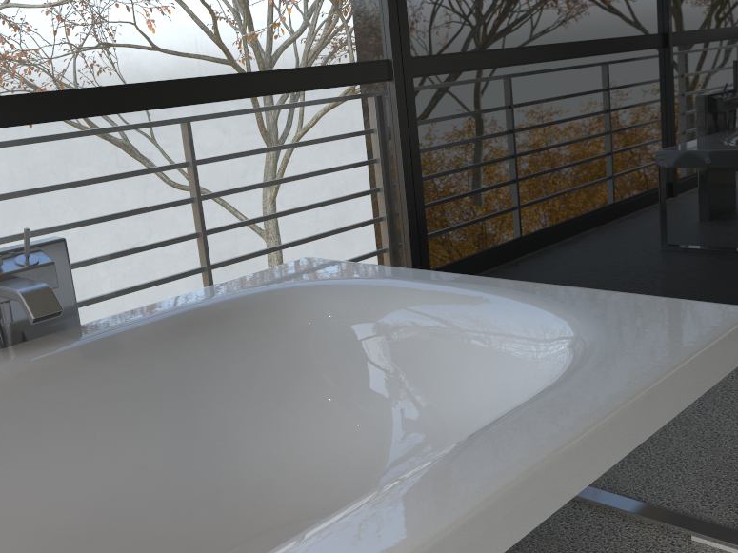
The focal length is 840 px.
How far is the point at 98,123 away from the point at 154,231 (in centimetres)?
63

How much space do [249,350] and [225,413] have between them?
0.56 feet

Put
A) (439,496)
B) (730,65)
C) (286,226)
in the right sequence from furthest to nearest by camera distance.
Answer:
(286,226)
(730,65)
(439,496)

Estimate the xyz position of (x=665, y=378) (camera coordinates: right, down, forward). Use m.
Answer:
(0.48, 0.16, 1.39)

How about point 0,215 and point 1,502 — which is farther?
point 0,215

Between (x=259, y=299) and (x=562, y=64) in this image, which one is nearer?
(x=259, y=299)

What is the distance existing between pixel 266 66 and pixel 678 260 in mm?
15456

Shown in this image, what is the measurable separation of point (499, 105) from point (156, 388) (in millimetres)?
1959

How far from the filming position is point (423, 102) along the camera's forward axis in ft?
11.9

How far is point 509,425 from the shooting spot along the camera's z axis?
1.26 m

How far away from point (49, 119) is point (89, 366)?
1.02 meters

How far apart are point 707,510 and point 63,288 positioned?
1.59 meters

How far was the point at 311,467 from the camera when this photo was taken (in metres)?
2.07

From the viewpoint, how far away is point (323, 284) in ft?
7.34

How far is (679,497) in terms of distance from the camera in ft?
6.53

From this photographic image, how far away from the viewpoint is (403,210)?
3.77m

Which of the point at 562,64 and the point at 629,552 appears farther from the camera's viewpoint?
the point at 562,64

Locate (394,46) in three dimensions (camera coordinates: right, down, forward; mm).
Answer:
(111, -993, 3604)

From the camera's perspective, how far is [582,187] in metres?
3.20

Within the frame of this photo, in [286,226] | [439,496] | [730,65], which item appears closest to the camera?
[439,496]

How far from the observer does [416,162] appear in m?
3.73

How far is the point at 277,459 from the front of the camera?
2.07 metres

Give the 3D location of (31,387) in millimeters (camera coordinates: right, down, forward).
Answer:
(-720, 238, 1795)
